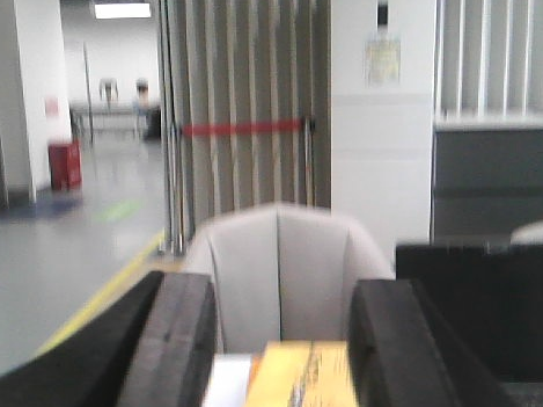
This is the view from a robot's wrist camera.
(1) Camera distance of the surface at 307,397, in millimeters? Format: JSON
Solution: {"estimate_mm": 689}
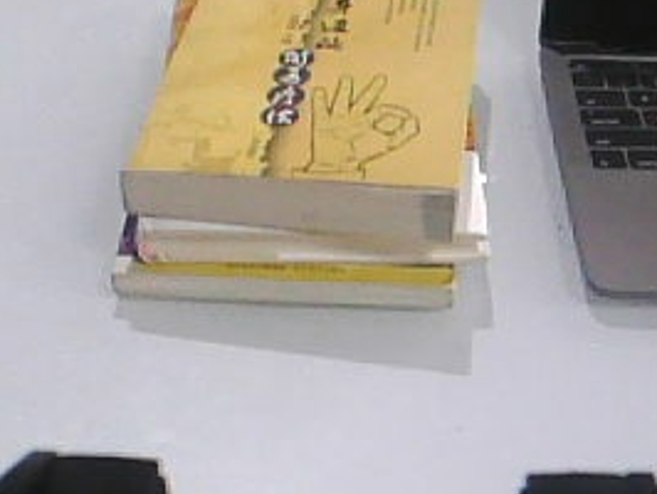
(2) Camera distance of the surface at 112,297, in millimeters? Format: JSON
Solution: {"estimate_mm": 549}
